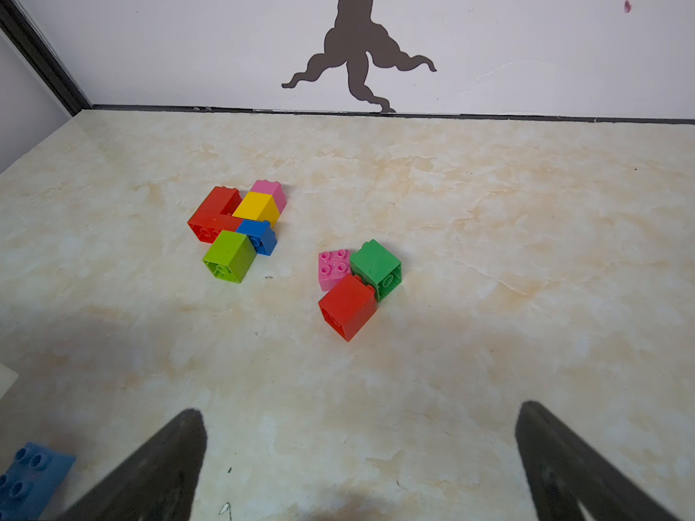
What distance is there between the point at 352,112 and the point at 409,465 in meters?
0.486

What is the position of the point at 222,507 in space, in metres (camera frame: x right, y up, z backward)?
(-0.088, -0.162, -0.243)

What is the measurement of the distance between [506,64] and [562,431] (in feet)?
1.634

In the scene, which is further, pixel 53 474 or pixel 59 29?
pixel 59 29

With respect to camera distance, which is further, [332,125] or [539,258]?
[332,125]

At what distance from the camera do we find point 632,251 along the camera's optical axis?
30.4cm

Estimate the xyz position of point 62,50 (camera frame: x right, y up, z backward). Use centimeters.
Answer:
(-52.8, 36.5, -60.2)

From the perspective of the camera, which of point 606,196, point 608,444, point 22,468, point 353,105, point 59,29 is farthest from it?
point 59,29

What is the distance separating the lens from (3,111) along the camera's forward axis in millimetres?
577

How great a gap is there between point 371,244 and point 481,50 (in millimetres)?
329

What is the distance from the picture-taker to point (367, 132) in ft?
1.561

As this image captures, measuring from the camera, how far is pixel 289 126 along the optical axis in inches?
20.30

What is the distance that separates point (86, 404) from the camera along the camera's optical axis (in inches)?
11.87

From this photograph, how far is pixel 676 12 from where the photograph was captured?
355 mm

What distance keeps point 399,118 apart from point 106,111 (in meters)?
0.570

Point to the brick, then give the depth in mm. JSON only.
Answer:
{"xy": [27, 483], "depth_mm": 254}

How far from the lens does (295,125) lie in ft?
1.683

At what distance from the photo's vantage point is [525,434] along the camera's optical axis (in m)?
0.094
